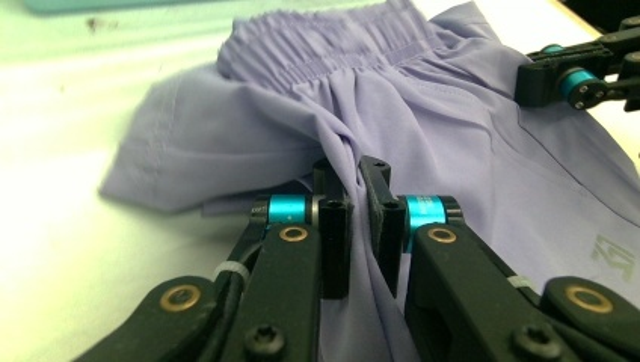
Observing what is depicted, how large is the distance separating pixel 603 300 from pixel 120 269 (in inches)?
4.77

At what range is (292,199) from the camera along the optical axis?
88 mm

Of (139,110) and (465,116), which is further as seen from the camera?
(465,116)

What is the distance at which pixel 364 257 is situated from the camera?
8.5 centimetres

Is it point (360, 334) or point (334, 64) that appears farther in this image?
point (334, 64)

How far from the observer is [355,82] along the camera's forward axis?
141 millimetres

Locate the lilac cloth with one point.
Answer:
(423,113)

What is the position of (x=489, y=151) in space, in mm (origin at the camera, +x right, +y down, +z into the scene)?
(82, -14, 158)

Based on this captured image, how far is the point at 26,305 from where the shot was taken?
91 millimetres

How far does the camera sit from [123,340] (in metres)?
0.048

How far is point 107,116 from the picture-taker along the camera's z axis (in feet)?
0.427

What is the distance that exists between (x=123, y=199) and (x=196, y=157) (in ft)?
0.111

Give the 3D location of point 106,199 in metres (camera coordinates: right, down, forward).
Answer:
(-0.074, 0.006, 0.113)

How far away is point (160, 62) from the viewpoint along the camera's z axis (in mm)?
154

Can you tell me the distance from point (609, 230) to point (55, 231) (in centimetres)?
24.4

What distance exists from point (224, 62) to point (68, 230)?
7.9 centimetres

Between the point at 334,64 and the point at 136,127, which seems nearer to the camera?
the point at 136,127

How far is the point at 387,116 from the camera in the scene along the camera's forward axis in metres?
0.133
